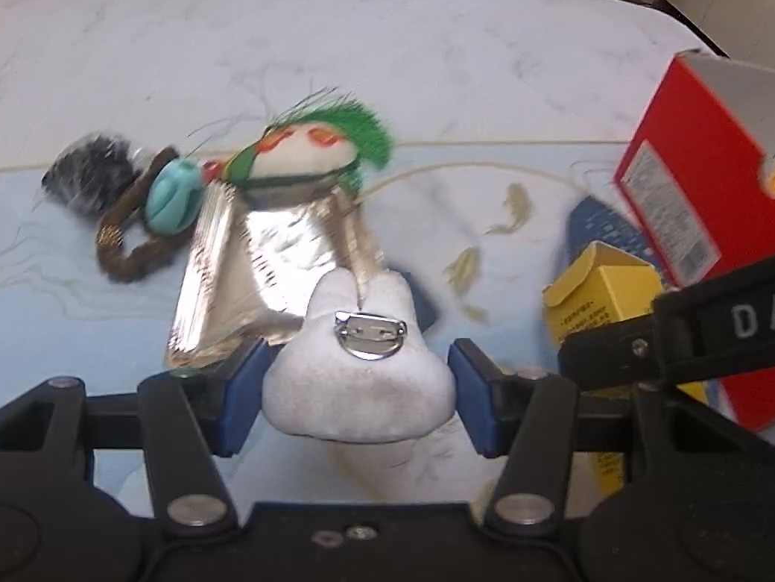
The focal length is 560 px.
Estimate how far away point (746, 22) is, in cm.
183.8
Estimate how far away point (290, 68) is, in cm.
40.8
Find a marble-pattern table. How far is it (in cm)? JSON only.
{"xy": [77, 48], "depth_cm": 40.0}
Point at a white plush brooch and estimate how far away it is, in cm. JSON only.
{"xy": [356, 376], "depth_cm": 13.7}
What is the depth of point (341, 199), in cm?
27.0
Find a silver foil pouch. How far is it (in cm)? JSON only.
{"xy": [270, 264], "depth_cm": 24.3}
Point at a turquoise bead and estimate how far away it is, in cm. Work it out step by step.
Position in the image: (171, 197)
Endpoints: (163, 236), (186, 158)
Span in pixels = sqrt((186 - 163)^2 + (236 - 158)^2) = 81 px
Physical span ≈ 4.0 cm
Depth = focal length * physical span / span in pixels = 560 * 4.0 / 81 = 27.7 cm
